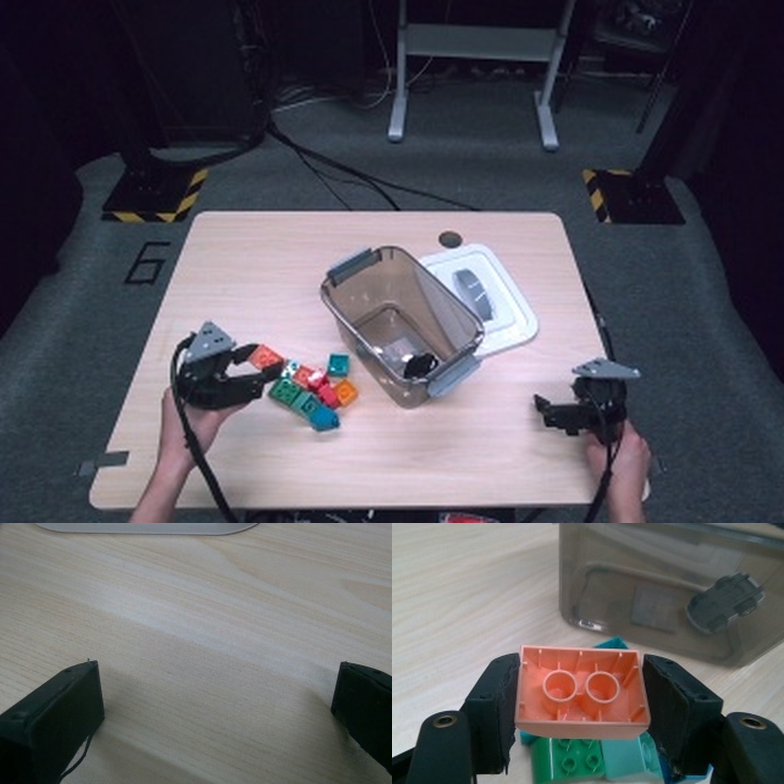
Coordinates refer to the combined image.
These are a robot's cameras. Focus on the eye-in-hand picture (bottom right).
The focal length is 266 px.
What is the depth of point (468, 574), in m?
0.315
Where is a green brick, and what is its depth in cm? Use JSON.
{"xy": [565, 764], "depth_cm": 17.7}
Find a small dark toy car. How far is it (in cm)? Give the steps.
Location: (725, 601)
Edge pixels: (693, 623), (756, 581)
Size in pixels = sqrt((756 - 693)^2 + (623 - 581)^2) = 76 px
Physical size ≈ 5.4 cm
Depth = focal length * physical size / size in pixels = 266 * 5.4 / 76 = 18.9 cm
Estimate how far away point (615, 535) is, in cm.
17.8
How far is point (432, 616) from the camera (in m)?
0.271
